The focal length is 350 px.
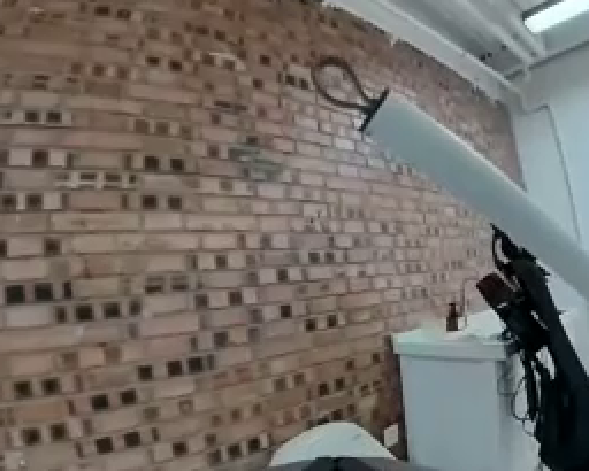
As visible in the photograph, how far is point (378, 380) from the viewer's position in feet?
4.49

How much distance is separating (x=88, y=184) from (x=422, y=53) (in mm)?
2042

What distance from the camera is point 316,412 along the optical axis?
118.2 cm

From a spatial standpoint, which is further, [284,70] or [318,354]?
[284,70]

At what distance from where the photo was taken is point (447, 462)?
3.908 ft

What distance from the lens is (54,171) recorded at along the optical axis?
894 mm

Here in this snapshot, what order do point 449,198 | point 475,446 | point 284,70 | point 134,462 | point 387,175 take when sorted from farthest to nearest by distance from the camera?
point 449,198 > point 387,175 > point 284,70 > point 475,446 > point 134,462

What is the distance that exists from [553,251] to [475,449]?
1.37 m

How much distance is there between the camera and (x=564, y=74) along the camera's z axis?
228.2 cm

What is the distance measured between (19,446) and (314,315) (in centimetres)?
101.9

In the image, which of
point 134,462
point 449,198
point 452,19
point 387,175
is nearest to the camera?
point 134,462

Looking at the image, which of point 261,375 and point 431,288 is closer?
point 261,375

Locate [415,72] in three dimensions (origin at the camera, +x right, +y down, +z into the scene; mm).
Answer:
(708, -1003, 1950)

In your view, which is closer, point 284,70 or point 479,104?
point 284,70

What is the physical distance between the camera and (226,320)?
42.62 inches

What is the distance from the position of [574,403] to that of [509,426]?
0.41m

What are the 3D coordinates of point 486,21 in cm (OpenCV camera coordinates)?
(121.7, -144.5, 192.7)

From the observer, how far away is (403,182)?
1686 mm

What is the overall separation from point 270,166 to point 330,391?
882mm

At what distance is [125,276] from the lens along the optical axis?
0.95 m

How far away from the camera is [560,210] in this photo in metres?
2.37

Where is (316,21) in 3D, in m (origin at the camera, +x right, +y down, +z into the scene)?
(0.089, -1.034, 1.561)

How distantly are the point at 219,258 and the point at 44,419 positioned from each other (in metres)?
0.69
